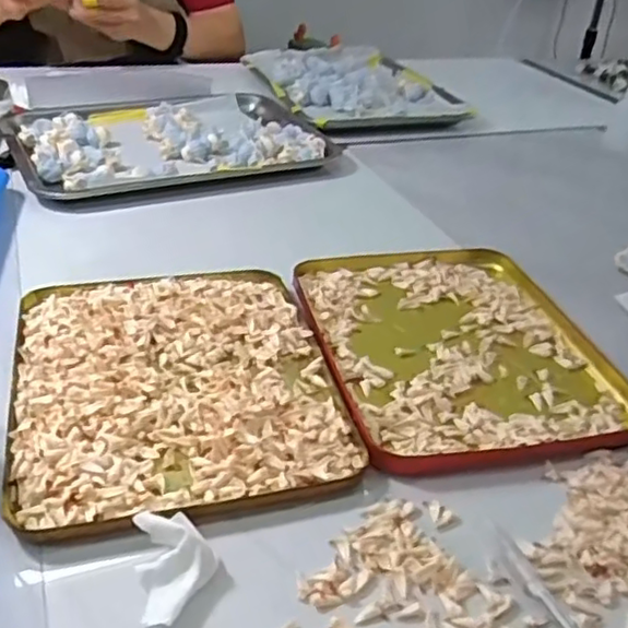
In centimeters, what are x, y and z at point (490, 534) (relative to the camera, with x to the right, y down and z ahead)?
(9.6, 12.0, 37.3)

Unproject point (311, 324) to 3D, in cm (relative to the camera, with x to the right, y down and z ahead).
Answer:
(-0.2, 0.8, 51.7)

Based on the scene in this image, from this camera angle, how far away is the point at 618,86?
129.3 centimetres

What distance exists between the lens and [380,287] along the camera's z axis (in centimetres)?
59.9

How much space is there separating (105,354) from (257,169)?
0.368m

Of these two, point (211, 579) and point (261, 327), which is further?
point (261, 327)

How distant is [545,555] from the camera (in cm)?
36.5

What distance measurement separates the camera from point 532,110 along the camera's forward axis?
1.162 m

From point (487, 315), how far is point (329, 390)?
170mm

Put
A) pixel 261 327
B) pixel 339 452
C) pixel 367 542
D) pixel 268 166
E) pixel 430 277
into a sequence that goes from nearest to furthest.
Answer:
pixel 367 542, pixel 339 452, pixel 261 327, pixel 430 277, pixel 268 166

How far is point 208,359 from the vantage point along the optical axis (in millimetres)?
489

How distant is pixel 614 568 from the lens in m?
0.357

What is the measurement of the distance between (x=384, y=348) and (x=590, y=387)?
5.87 inches

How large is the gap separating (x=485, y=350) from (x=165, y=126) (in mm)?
509

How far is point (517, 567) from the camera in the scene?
0.353 m

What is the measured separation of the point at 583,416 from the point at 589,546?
10.8 cm

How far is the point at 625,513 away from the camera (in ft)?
1.267

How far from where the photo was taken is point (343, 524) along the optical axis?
0.377 m

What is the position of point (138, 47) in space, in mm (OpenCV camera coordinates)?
(-289, -438, 1155)

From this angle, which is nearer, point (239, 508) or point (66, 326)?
point (239, 508)

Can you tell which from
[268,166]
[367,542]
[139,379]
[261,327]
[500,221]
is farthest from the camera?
[268,166]

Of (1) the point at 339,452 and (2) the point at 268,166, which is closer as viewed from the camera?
(1) the point at 339,452

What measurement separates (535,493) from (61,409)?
0.285 meters
